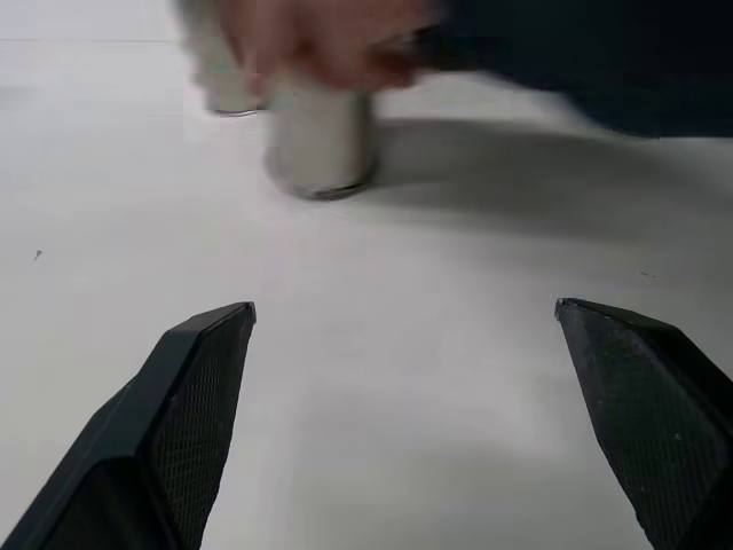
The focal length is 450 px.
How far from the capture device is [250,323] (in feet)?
0.335

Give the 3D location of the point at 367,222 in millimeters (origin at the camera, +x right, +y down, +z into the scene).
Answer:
(3, -25, 219)

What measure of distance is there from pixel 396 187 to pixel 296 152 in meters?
0.053

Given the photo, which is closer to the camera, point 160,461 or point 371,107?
point 160,461

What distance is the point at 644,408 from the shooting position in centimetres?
7.2

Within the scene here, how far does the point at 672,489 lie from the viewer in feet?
0.215

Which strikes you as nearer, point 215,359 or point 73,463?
point 73,463

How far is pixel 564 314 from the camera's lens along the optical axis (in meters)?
0.103

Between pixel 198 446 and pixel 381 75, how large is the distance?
0.464 feet

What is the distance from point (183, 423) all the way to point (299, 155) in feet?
0.560

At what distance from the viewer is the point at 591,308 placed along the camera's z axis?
0.301ft

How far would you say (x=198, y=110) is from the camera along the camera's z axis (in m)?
0.297

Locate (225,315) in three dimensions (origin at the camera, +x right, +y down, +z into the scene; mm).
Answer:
(-26, 8, 88)

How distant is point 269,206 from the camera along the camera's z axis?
0.766 ft

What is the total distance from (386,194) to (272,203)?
2.34 inches

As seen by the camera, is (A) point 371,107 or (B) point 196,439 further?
(A) point 371,107

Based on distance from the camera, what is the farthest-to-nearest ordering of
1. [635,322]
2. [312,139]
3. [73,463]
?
1. [312,139]
2. [635,322]
3. [73,463]

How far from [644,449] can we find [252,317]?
79 millimetres

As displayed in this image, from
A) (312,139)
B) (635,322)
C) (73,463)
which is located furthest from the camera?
(312,139)

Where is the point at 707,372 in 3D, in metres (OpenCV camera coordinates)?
(0.051, 0.015, 0.066)

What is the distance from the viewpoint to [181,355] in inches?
2.77

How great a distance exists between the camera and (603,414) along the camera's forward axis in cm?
8.4

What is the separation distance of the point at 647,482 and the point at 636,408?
0.011 meters
